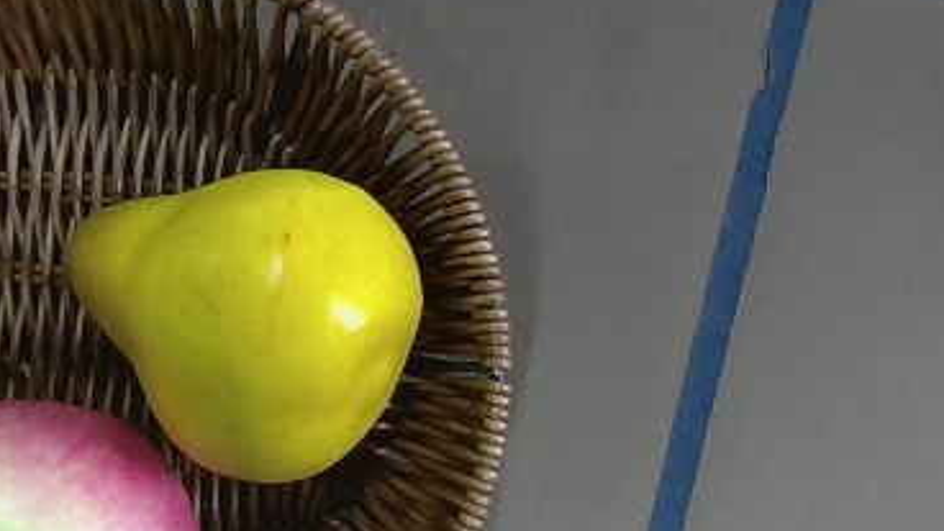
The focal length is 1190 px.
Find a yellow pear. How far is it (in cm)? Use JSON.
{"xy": [257, 293], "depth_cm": 26.6}
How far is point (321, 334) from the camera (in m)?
0.268
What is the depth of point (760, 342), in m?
0.348
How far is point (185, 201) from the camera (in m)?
0.285
